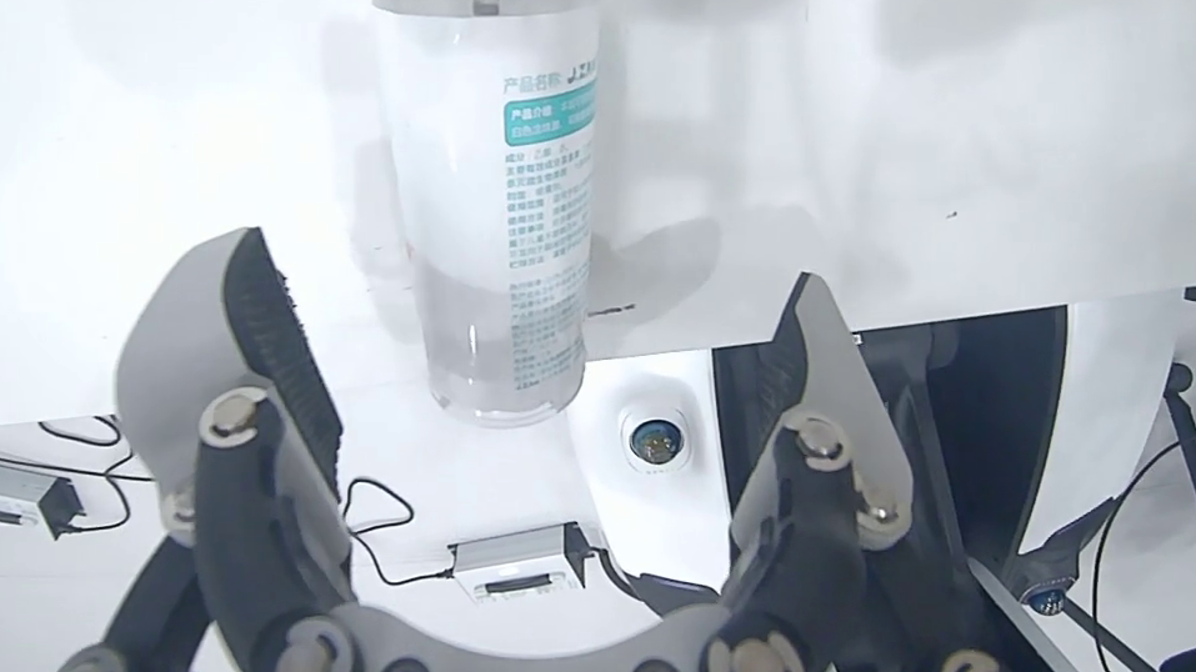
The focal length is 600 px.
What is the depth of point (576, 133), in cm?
10.5
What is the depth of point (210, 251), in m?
0.100
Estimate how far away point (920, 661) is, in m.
0.065
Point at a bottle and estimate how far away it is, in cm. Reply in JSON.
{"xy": [488, 40], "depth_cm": 8.9}
